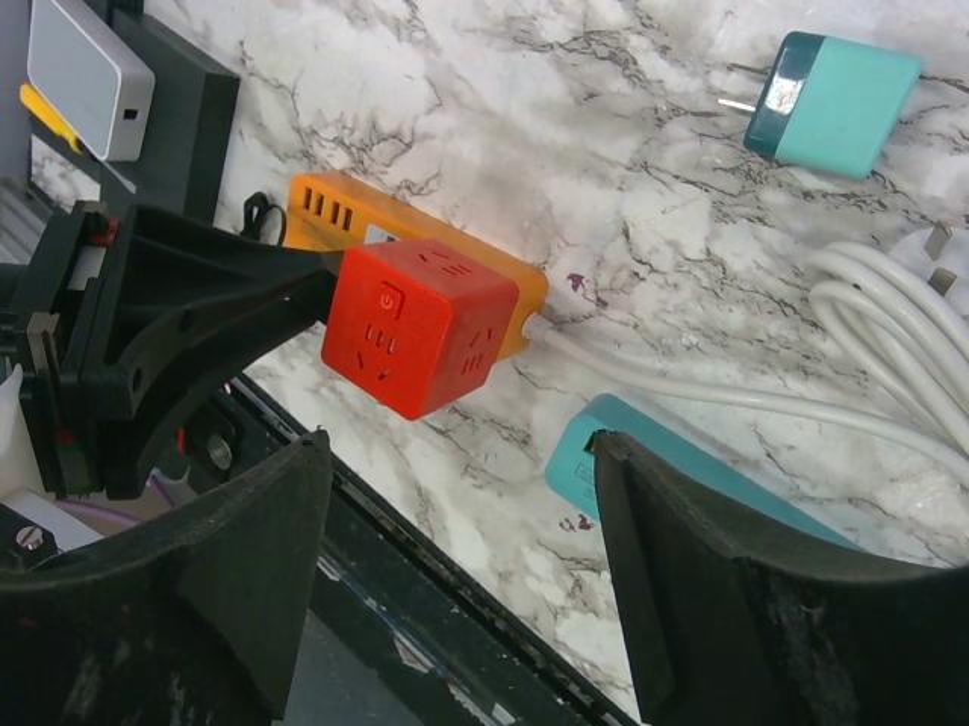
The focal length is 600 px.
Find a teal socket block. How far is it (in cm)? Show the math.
Location: (833, 99)
Opposite edges: (766, 82), (894, 123)
Apparent span = sqrt((894 - 766)^2 + (123 - 82)^2) = 134 px
Actual span: about 4.4 cm
Distance = focal length * actual span / apparent span = 600 * 4.4 / 134 = 19.7 cm
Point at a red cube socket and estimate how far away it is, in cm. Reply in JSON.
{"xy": [421, 313], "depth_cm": 23.9}
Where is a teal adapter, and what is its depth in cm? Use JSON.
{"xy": [570, 468], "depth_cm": 29.4}
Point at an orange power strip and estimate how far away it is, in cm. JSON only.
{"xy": [338, 212], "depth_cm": 33.2}
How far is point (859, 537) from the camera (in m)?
0.26
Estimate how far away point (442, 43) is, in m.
0.30
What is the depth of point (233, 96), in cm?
38.4
